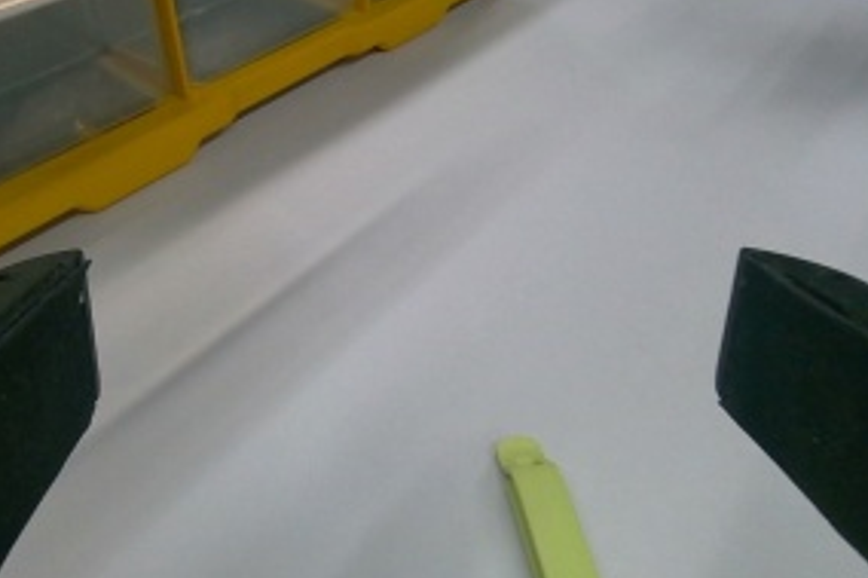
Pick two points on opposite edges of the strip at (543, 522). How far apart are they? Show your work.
Physical size: about 1.6 cm
Edge pixels: (518, 531), (576, 512)
Size in the image = sqrt((576 - 518)^2 + (531 - 512)^2) = 61 px
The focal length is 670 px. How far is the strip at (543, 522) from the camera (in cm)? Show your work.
Depth = focal length * physical size / size in the image = 670 * 1.6 / 61 = 17.6 cm
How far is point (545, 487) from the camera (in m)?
0.18
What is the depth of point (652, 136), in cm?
31.7
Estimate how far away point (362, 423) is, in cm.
20.4
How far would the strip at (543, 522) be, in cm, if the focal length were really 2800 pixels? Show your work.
Depth = focal length * physical size / size in the image = 2800 * 1.6 / 61 = 73.4 cm
